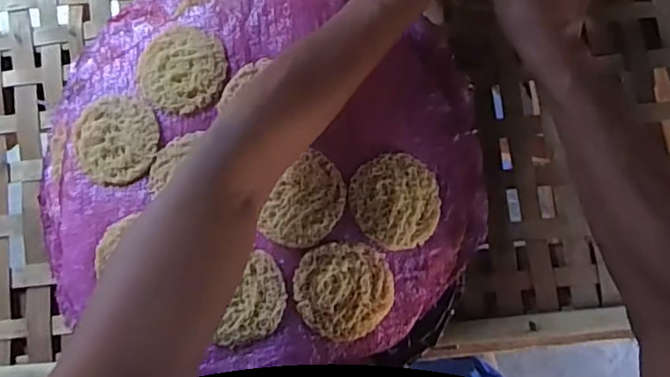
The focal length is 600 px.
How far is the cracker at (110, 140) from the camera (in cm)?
51.2
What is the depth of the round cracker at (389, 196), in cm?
49.9
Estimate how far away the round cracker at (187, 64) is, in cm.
52.4
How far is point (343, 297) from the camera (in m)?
0.479
